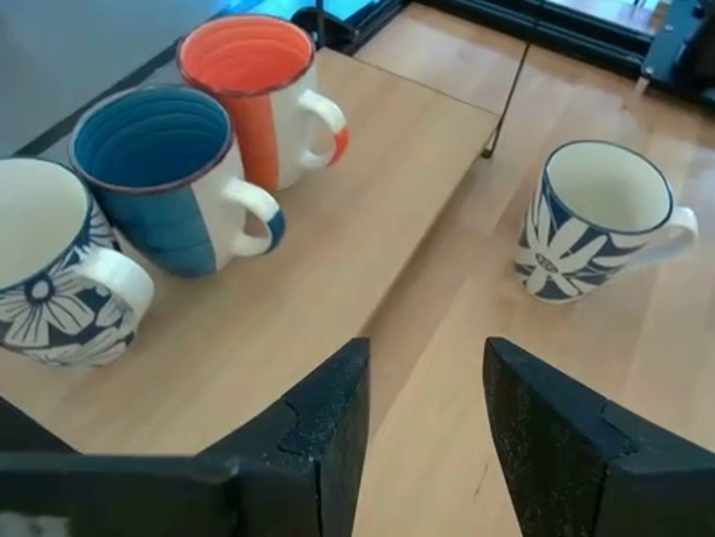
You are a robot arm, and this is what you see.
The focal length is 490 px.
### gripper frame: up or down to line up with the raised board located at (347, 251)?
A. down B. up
A

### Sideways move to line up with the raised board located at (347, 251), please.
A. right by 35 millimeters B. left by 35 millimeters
B

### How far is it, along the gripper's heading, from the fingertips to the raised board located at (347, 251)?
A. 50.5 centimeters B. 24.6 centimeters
B

